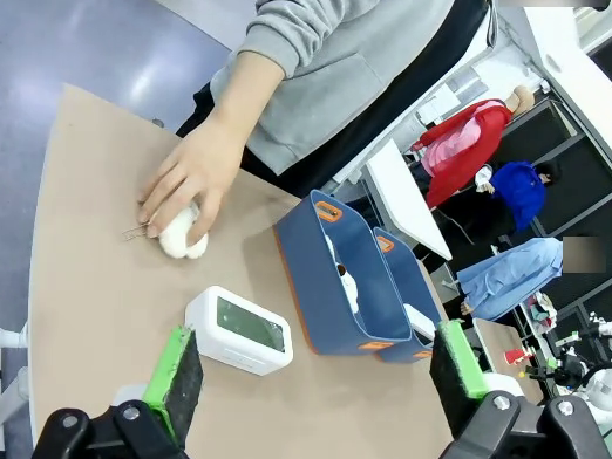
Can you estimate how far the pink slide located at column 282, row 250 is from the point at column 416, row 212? I don't see any pink slide in this image.
Give the pixel coordinates of a clock. column 239, row 331
